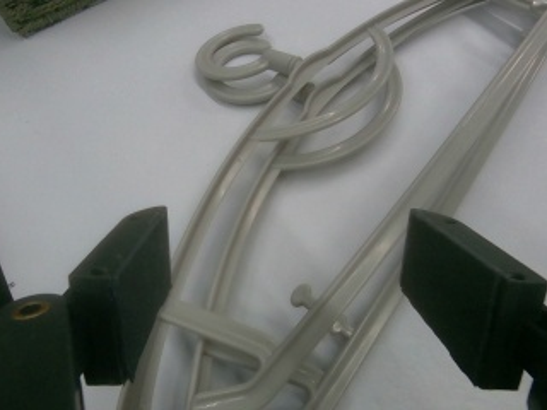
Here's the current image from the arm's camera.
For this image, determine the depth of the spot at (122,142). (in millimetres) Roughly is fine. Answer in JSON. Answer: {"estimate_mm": 233}
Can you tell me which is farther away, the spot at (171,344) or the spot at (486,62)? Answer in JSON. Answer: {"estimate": "spot at (486,62)"}
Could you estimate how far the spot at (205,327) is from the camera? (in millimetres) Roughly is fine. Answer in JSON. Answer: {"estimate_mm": 154}
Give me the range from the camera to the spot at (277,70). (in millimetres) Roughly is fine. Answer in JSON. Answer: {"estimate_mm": 244}
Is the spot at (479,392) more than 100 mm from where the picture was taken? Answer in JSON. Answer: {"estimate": true}
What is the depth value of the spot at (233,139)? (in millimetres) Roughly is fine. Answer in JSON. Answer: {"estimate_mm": 233}
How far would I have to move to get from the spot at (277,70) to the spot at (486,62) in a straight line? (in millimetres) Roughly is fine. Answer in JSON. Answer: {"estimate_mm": 143}
